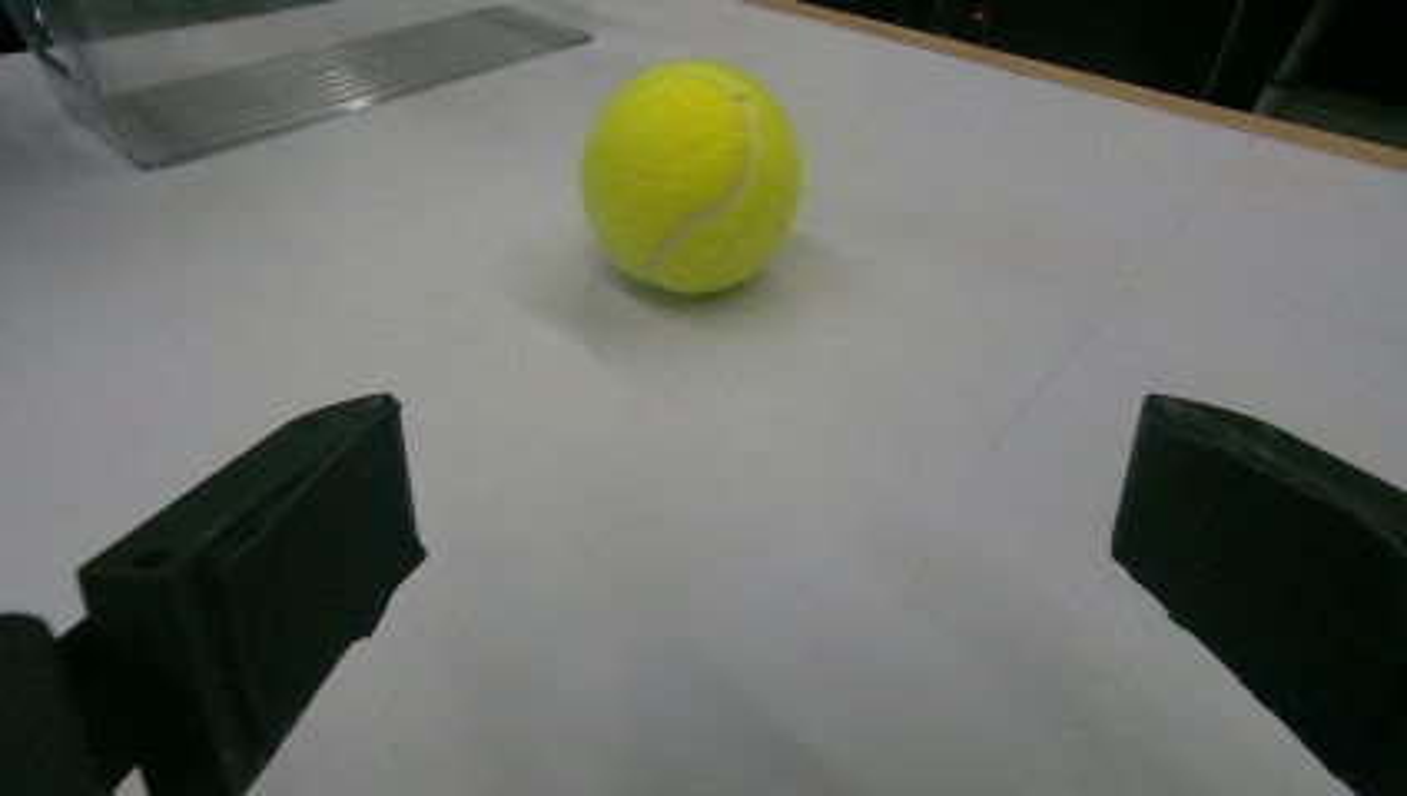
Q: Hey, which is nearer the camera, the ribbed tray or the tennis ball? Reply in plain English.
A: Of the ribbed tray and the tennis ball, nearest the camera position is the tennis ball.
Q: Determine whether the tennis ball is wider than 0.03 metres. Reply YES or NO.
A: YES.
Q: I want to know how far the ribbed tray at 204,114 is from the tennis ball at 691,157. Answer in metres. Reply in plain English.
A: The vector from the ribbed tray at 204,114 to the tennis ball at 691,157 has a length of 0.268 metres.
